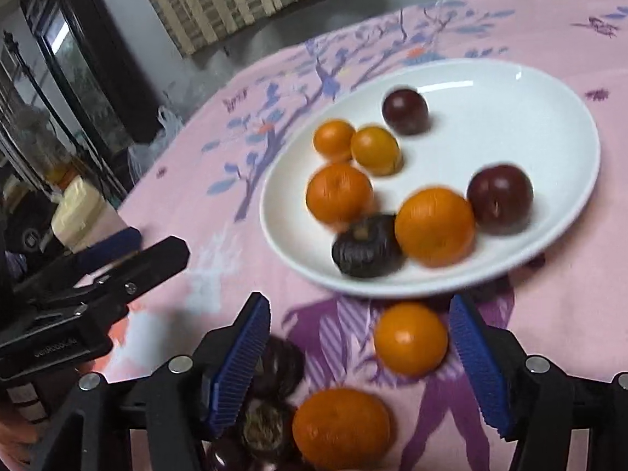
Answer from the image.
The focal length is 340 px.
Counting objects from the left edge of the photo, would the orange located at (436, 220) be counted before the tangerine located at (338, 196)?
no
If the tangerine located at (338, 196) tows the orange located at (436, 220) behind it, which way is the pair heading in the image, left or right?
left
